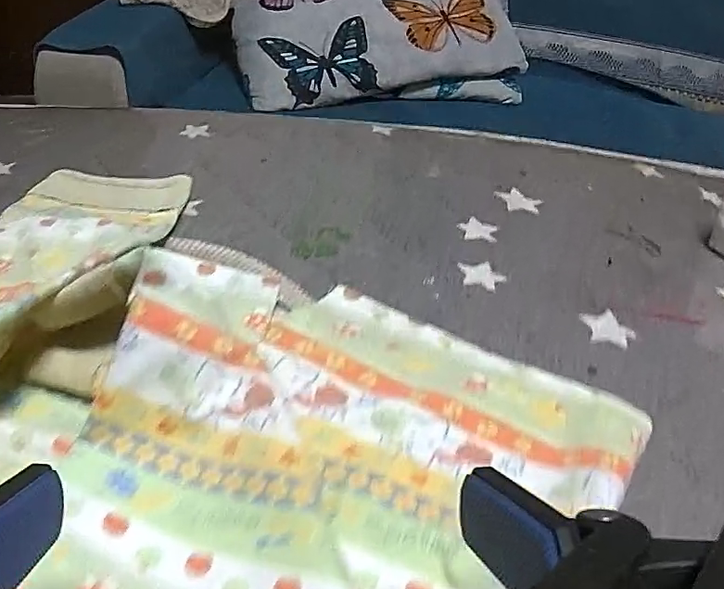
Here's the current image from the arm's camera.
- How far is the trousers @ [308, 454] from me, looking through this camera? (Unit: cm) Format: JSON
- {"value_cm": 25.6}
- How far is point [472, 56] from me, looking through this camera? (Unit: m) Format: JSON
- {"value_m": 1.393}
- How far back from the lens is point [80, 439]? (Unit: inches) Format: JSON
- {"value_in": 9.9}
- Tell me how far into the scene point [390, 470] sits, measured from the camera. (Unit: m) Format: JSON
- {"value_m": 0.248}
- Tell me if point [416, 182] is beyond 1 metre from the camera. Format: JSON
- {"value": false}
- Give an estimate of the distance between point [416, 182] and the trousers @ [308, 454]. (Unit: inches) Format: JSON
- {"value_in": 9.3}
